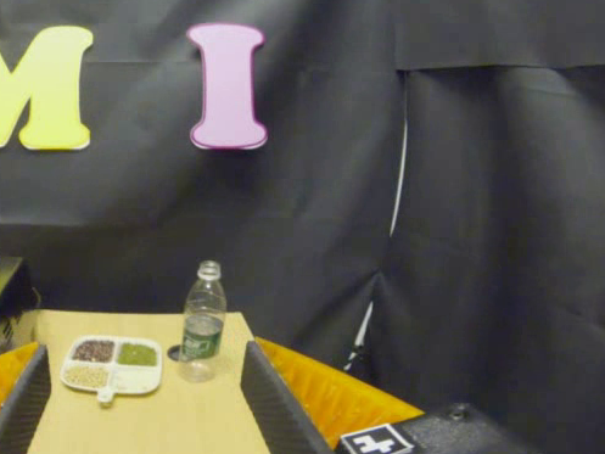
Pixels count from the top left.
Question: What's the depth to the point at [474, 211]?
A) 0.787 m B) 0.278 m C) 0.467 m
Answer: A)

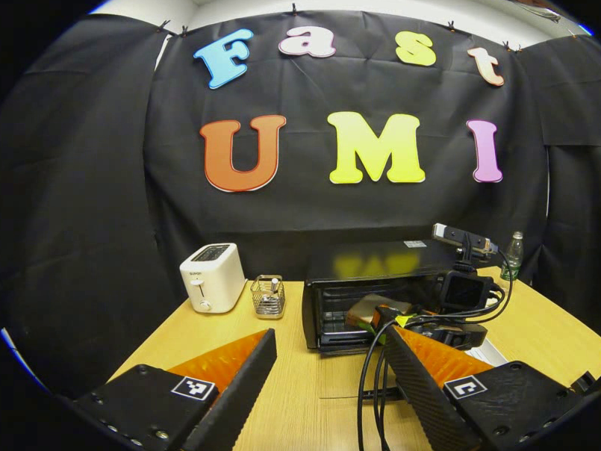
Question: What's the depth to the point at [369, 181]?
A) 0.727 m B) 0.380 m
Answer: A)

